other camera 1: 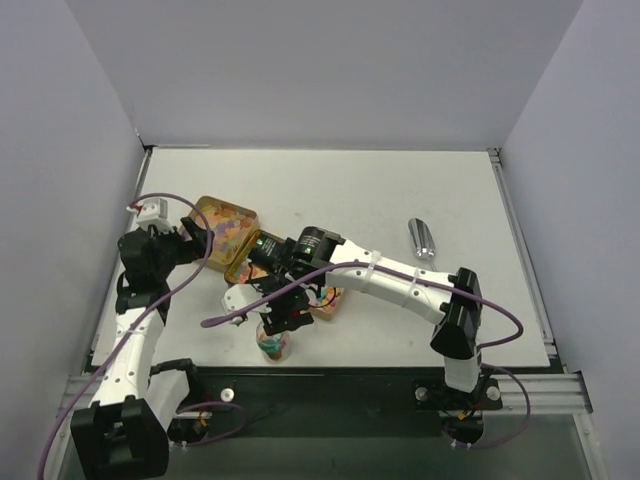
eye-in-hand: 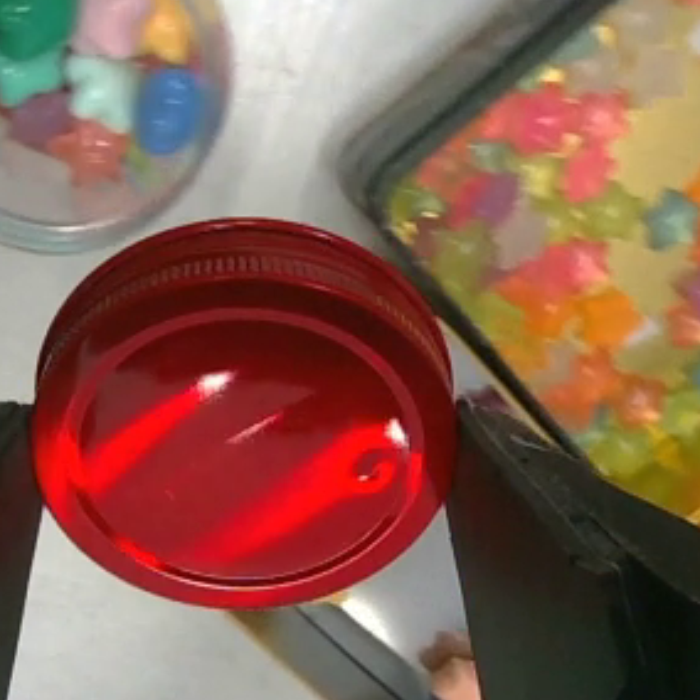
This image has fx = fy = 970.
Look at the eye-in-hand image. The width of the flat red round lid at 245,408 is 5.9 cm.
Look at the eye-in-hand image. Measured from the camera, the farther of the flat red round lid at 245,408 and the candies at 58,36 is the candies.
